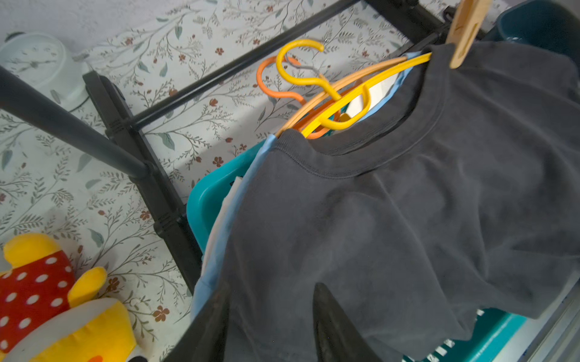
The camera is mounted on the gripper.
How far off is the teal basket at <207, 200> from whoever took this picture in millimetres? No need to be exact.
202 mm
The peach clothespin at <463, 37> and the teal basket at <207, 200>: distance in millimetres? No need to be exact.
298 mm
What depth would a depth sensor at the camera report for the spot at <142, 39> in millimetres? No need to be exact.
381 mm
How far back from the spot at <494, 221> is the peach clothespin at <463, 37> along the optical axis in millimetres? No need to be exact.
42 mm
Quick one: the yellow plush toy at <41, 281> or the spot at <404, 222>, which is farther out from the camera?
The yellow plush toy at <41, 281>
Looking from the camera, how much further away is the spot at <253, 49> than the spot at <424, 65> in millimetres? No need to be exact.
161 mm
